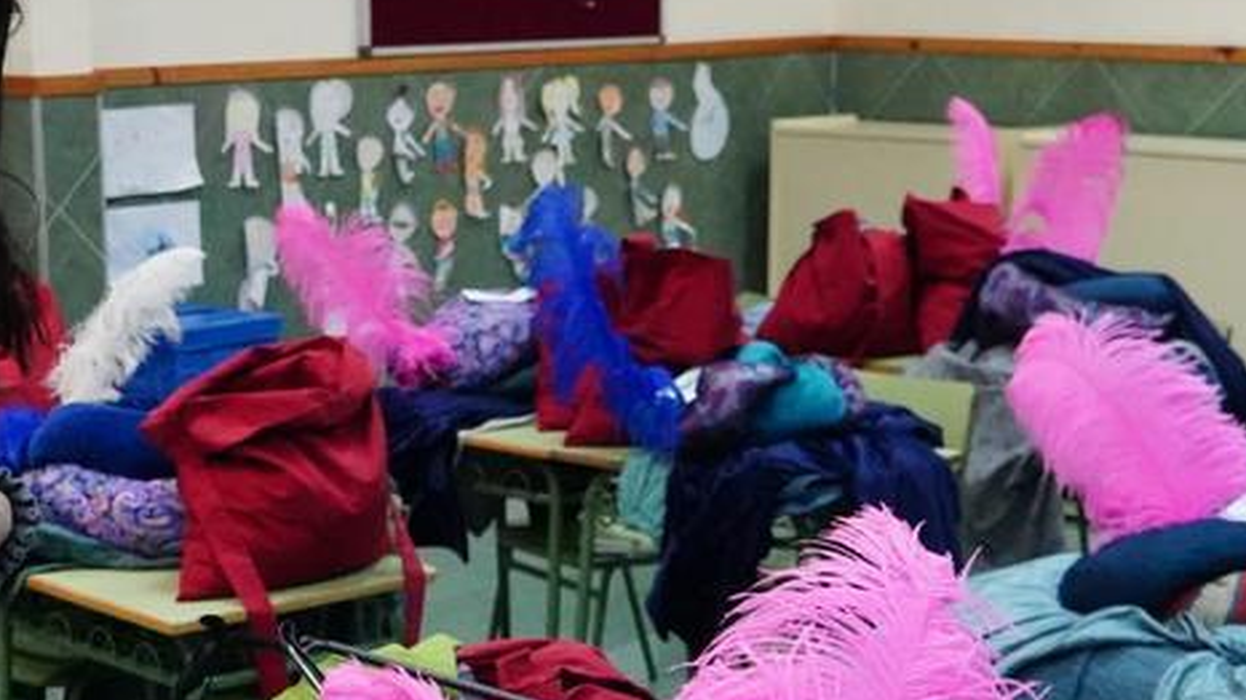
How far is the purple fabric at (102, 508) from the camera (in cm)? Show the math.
Opposite edges: (24, 502), (185, 523)
True size ≈ 24.7 cm
Size in the image = √((185 - 24)² + (523 - 502)²) = 162 px
Focal length ≈ 2440 px
Depth = focal length · true size / size in the image = 2440 · 24.7 / 162 = 372.0 cm
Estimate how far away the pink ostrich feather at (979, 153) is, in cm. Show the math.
Opposite edges: (969, 100), (979, 205)
True size ≈ 25.7 cm
Size in the image = √((979 - 969)² + (205 - 100)²) = 105 px
Depth = focal length · true size / size in the image = 2440 · 25.7 / 105 = 597.2 cm
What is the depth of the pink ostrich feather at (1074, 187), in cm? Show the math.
Opposite edges: (1098, 113), (1059, 254)
True size ≈ 34.6 cm
Size in the image = √((1098 - 1059)² + (254 - 113)²) = 146 px
Depth = focal length · true size / size in the image = 2440 · 34.6 / 146 = 578.2 cm
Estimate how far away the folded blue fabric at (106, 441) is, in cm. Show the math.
Opposite edges: (22, 459), (173, 470)
True size ≈ 23.8 cm
Size in the image = √((173 - 22)² + (470 - 459)²) = 151 px
Depth = focal length · true size / size in the image = 2440 · 23.8 / 151 = 384.6 cm
